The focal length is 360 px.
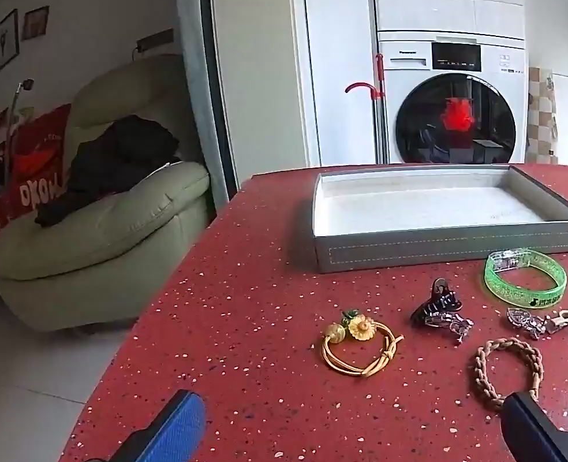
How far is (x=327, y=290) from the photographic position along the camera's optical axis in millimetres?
298

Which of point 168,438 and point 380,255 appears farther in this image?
point 380,255

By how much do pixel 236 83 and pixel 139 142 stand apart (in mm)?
458

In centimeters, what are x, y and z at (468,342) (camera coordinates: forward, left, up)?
(20.8, -12.3, -7.3)

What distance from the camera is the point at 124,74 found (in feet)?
4.900

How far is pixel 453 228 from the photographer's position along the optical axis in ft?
0.938

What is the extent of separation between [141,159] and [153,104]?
37.4cm

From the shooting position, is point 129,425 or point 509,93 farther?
point 509,93

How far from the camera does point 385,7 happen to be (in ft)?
3.683

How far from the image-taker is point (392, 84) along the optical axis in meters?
1.243

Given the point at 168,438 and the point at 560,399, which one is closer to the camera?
the point at 168,438

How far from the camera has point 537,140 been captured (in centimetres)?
121.8

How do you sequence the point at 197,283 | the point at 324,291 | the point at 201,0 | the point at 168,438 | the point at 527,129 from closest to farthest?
the point at 168,438, the point at 324,291, the point at 197,283, the point at 201,0, the point at 527,129

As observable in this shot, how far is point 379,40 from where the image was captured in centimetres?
118.3

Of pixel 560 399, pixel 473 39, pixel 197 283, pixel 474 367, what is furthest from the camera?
pixel 473 39

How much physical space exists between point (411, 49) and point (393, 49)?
67mm

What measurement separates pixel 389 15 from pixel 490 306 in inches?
50.24

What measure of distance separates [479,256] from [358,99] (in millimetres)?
1180

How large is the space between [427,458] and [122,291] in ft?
3.619

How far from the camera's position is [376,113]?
3.739 ft

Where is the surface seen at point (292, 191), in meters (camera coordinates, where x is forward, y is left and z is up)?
(0.566, -0.012, 0.063)

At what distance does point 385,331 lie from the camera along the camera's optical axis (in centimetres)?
23.3

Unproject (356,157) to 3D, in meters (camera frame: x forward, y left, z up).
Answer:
(1.438, -0.289, 0.310)
